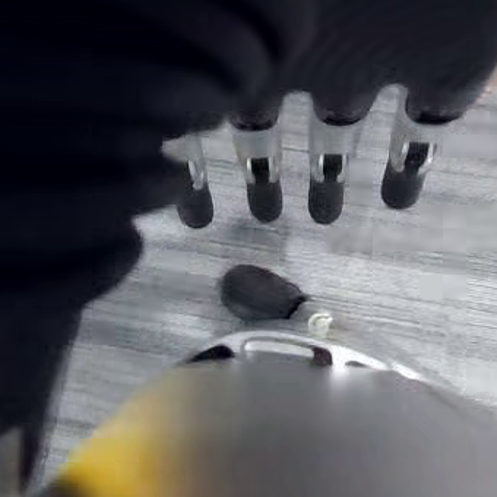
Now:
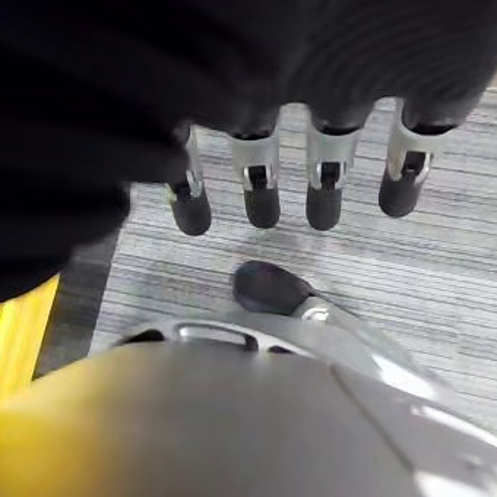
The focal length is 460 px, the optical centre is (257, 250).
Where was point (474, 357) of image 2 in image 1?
[462, 357]
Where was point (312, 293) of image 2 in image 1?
[302, 297]
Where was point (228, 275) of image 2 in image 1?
[216, 280]
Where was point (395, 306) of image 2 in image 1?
[384, 307]
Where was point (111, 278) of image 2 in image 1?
hidden
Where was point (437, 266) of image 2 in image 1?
[425, 266]
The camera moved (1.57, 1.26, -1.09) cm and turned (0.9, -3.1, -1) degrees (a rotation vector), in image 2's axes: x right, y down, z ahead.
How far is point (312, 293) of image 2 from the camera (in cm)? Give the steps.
Same point in image 1: (302, 297)
Lens distortion: small
Corrected for the turn = (302, 297) rotated by (-0.9, 3.1, 1) degrees = (326, 306)
Parallax in x = 326 - 312 = 14 px
Pixels from centre = 326 - 257 = 69 px
Depth = (focal length * move right - pixels from centre * move ahead) / parallax = (460 * 1.57 - 69 * (-1.09)) / 14 = (722.2 - (-75.21)) / 14 = 797.41 / 14 = 57.0 cm
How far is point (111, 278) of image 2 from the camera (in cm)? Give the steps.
Same point in image 1: hidden, so can't triangulate
Estimated depth: about 62.8 cm
